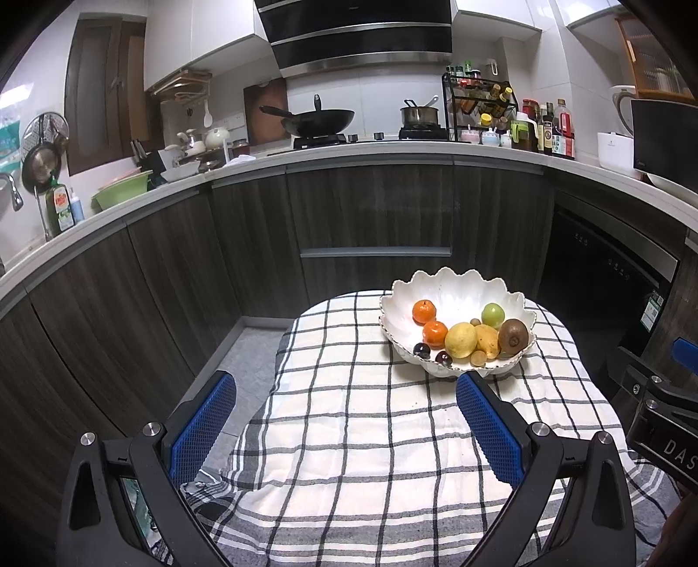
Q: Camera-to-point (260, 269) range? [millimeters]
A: 1130 mm
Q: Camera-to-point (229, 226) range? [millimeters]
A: 1038 mm
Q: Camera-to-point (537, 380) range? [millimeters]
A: 344 mm
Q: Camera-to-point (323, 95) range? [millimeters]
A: 1144 mm
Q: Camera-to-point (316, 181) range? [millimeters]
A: 890 mm
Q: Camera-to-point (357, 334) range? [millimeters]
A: 509 mm
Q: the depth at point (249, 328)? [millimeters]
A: 1345 mm
